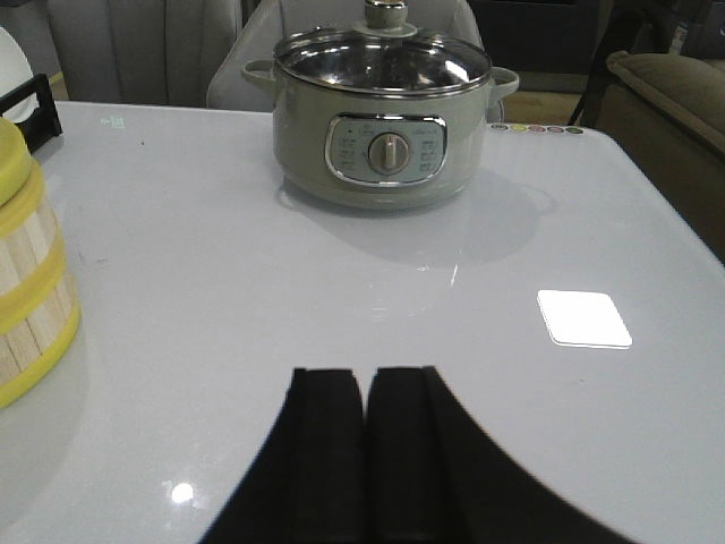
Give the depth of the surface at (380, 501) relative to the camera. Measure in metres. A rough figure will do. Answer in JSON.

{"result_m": 0.09}

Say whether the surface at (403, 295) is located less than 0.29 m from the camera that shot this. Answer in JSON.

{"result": false}

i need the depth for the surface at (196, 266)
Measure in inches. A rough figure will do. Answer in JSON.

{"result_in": 21}

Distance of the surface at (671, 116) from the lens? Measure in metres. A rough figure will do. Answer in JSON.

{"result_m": 1.31}

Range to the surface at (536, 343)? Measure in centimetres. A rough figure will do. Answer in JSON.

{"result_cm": 46}

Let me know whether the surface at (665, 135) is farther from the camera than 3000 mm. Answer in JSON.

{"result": false}

